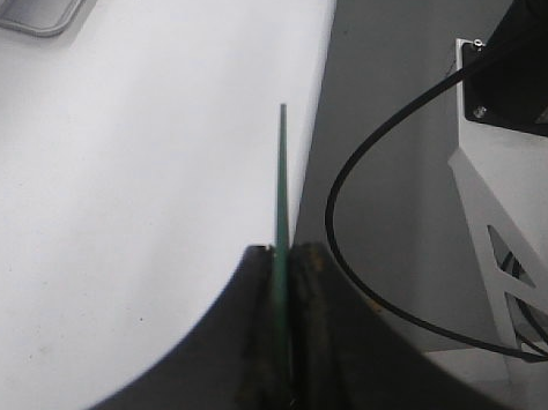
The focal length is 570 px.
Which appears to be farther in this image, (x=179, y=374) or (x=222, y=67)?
(x=222, y=67)

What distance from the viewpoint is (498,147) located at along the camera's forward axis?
1.352ft

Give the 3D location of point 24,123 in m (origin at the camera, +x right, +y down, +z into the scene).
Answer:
(-0.155, -0.051, 0.355)

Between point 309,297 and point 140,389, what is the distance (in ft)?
0.126

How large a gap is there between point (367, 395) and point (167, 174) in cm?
29.8

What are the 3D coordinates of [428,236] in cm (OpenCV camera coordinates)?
(34.6, 6.9, 128.1)

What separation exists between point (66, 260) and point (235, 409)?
27.6 centimetres

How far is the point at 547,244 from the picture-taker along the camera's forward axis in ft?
1.307

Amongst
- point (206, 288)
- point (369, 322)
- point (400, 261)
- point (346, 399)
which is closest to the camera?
point (346, 399)

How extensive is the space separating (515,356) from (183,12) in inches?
15.61

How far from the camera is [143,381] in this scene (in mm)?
71

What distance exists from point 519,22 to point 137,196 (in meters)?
0.273

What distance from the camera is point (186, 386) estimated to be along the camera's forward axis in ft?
0.227

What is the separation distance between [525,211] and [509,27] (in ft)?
0.427

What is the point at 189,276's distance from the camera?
323 millimetres

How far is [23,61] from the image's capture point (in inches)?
14.87

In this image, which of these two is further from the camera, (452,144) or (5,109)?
(452,144)

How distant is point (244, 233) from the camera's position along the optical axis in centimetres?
34.2

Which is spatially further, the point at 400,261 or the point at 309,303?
the point at 400,261

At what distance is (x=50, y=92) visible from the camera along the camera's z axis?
1.210 ft

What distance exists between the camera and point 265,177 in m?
0.364

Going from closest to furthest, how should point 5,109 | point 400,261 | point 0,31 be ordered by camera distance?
point 5,109 → point 0,31 → point 400,261

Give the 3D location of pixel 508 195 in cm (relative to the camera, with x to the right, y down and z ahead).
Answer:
(16.7, -0.7, 40.5)
